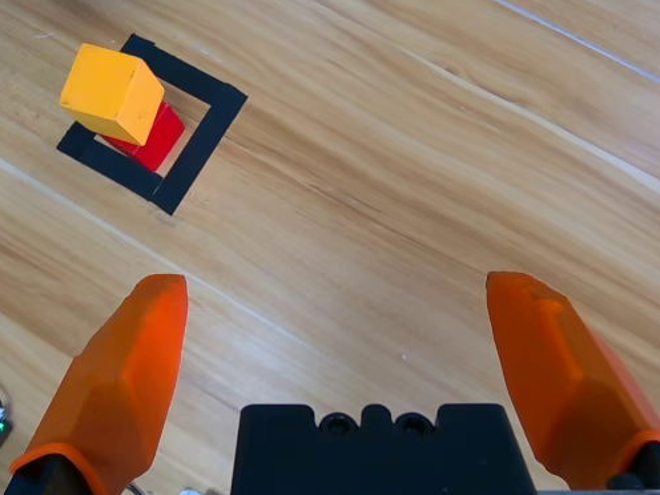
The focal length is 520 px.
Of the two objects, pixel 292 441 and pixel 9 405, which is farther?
pixel 9 405

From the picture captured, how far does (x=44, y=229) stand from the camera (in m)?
0.364

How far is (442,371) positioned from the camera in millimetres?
345

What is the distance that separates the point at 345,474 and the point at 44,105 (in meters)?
0.397

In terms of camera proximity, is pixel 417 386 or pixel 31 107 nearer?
pixel 417 386

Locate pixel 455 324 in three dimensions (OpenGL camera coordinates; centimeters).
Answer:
(8.4, -5.1, -35.0)

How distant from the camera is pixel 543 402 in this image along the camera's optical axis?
4.50 inches

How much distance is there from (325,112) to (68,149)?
0.616 ft

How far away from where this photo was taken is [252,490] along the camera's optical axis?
0.227 feet

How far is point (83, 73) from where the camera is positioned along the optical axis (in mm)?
296

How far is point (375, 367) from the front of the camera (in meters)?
0.346

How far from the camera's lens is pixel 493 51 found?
1.243 ft

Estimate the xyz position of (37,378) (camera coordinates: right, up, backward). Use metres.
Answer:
(-0.200, -0.090, -0.347)

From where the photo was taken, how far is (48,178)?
37.0 cm

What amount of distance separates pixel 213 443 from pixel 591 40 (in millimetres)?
385

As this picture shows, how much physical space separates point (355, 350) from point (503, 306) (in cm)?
21.9

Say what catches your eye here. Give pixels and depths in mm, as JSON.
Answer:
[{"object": "yellow cube", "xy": [109, 92], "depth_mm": 293}, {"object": "red cube", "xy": [157, 140], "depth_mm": 348}]

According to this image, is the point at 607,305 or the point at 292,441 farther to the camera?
the point at 607,305
